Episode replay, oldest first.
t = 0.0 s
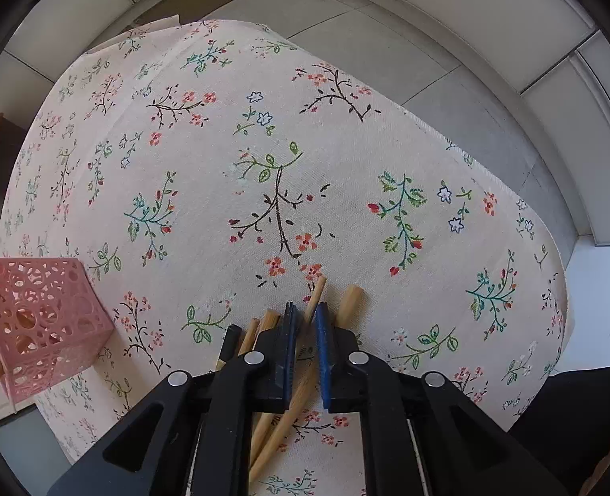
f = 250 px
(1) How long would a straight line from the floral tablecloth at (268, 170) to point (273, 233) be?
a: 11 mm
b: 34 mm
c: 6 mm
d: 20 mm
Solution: b
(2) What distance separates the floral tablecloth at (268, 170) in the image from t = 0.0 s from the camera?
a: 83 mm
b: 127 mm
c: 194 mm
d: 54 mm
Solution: b
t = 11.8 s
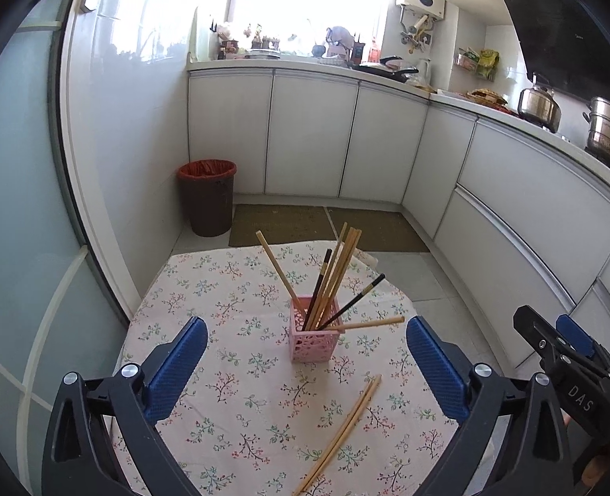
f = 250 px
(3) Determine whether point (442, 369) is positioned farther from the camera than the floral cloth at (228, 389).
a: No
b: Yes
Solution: a
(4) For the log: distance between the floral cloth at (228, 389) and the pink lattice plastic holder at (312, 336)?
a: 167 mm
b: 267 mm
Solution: a
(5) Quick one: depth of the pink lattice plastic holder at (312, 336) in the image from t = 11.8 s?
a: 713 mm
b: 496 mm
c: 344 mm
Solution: c
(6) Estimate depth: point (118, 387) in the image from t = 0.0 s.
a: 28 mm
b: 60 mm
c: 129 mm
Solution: c
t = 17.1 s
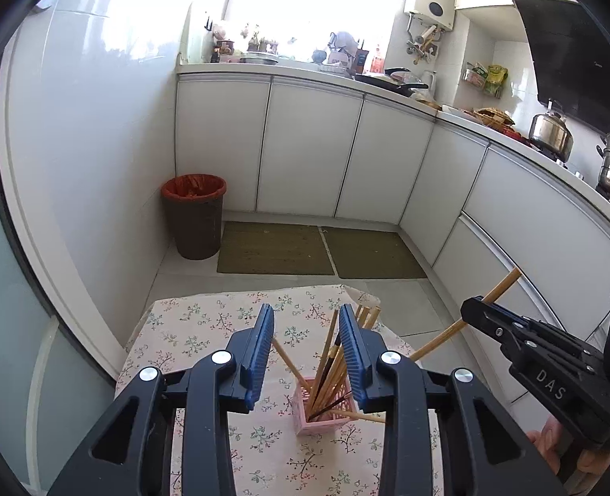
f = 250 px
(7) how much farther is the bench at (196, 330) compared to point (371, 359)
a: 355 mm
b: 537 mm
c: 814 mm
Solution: a
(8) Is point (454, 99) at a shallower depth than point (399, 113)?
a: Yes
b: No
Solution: b
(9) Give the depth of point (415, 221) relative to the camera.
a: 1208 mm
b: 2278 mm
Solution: a
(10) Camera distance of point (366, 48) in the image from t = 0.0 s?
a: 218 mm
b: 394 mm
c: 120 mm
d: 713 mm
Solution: b
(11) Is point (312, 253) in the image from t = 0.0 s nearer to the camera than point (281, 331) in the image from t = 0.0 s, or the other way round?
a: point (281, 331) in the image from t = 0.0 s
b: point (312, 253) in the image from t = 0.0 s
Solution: a
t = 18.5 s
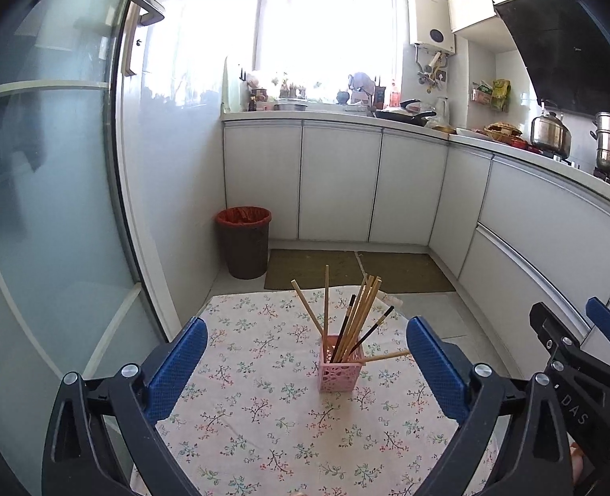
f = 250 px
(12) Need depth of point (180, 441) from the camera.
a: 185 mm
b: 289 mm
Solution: b
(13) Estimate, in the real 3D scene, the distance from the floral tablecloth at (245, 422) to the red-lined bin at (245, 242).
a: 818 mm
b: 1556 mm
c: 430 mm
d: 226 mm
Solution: a
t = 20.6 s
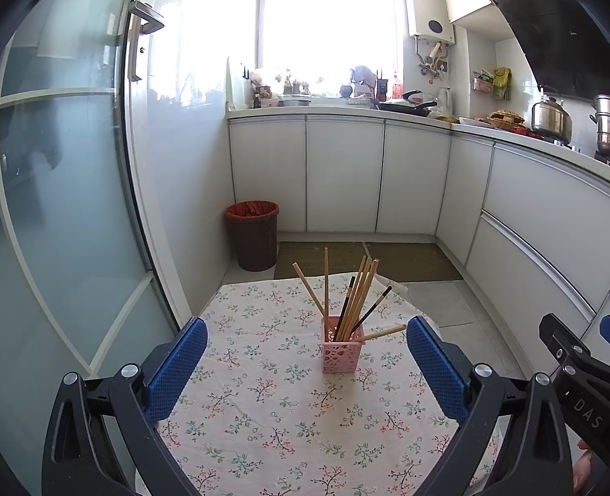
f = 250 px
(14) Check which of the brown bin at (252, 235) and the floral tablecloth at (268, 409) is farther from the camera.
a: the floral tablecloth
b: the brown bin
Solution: b
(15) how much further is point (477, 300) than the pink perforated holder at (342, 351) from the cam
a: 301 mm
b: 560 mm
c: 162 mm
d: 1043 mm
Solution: b
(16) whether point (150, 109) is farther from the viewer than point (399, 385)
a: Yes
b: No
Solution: a
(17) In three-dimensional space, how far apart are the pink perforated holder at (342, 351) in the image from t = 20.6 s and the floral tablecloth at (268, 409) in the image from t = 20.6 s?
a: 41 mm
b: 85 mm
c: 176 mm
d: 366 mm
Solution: c
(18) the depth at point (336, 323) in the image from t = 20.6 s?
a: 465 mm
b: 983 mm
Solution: a
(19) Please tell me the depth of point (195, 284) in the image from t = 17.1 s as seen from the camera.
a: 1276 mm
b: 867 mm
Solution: b
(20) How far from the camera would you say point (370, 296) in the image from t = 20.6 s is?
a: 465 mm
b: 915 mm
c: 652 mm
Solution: c
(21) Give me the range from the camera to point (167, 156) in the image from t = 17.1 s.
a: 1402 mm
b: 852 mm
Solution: b
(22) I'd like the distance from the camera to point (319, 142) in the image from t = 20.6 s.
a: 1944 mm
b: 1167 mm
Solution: b
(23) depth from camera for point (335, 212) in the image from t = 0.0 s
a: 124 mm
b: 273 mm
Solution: a
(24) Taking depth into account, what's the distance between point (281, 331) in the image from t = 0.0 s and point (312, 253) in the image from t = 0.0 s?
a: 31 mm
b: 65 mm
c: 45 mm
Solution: c
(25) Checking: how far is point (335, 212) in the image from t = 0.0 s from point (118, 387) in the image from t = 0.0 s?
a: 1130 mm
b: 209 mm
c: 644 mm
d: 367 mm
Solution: b
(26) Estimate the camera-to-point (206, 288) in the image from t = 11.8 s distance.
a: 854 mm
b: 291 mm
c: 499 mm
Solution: c
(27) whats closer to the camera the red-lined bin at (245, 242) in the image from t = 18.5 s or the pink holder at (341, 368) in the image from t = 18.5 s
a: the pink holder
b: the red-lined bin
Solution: a
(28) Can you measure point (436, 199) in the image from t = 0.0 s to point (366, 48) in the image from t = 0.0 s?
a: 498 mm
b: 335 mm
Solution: a
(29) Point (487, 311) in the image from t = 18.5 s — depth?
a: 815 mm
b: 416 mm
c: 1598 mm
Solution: a
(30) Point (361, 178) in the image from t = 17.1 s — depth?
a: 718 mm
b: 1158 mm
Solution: b
